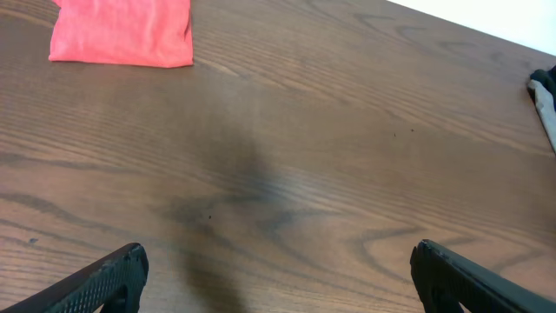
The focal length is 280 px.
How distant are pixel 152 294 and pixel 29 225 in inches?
5.38

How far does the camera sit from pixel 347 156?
400mm

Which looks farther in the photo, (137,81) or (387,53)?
(387,53)

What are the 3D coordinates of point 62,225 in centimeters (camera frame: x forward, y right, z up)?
(27.6, -21.5, -6.8)

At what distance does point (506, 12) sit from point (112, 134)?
0.833 m

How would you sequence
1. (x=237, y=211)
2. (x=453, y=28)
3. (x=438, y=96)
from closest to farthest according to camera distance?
1. (x=237, y=211)
2. (x=438, y=96)
3. (x=453, y=28)

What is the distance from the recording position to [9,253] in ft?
0.839

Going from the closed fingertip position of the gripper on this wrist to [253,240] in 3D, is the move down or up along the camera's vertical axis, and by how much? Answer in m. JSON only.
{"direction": "down", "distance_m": 0.059}

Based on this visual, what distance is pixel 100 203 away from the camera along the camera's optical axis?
11.56 inches

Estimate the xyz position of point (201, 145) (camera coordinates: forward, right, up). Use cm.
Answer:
(35.4, -9.9, 1.4)

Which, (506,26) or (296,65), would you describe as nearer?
(296,65)

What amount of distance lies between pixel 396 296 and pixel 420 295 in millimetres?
273

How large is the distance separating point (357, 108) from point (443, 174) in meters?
0.165

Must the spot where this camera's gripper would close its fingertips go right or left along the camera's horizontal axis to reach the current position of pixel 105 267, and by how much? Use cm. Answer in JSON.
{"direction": "left", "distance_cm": 4.5}

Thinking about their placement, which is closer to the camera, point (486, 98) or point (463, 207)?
point (463, 207)

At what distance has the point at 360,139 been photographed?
1.381 feet

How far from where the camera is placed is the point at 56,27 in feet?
1.170

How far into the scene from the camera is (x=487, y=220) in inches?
16.02

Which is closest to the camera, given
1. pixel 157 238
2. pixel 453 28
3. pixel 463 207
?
pixel 157 238

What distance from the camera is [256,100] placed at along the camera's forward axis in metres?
0.409

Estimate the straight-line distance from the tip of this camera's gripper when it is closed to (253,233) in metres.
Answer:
0.231

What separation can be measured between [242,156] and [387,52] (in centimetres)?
37.2

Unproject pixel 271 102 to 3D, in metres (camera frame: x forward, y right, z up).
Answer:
(0.414, -0.013, 0.080)

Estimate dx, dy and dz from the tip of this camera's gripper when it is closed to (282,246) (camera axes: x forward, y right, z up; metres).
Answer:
(0.224, 0.004, -0.067)

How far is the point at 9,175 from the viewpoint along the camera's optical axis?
0.936ft

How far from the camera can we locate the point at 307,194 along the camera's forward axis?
357 millimetres

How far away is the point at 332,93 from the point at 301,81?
0.172 ft
